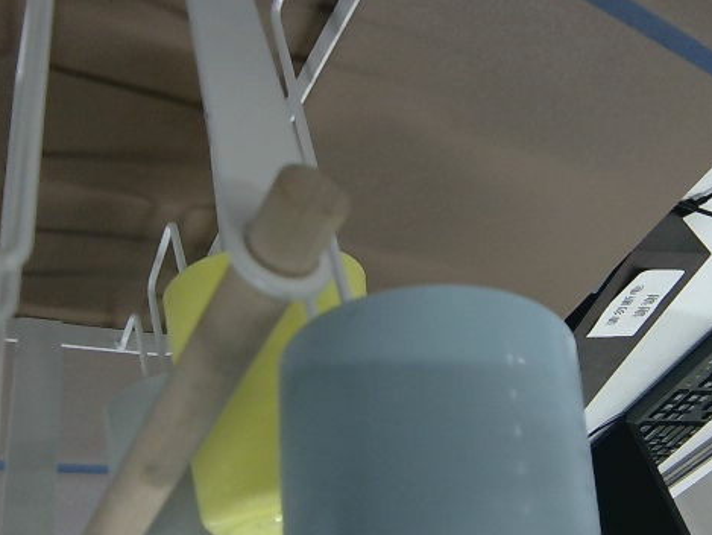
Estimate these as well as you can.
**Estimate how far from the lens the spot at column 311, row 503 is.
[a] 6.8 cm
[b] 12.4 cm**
b

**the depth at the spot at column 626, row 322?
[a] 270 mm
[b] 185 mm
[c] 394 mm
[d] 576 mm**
d

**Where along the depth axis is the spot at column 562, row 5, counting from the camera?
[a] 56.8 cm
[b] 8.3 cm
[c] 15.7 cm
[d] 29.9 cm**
d

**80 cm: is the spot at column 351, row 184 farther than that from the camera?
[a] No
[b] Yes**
a

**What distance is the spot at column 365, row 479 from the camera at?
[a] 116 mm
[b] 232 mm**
a

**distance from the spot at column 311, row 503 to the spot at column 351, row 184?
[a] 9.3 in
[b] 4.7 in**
a

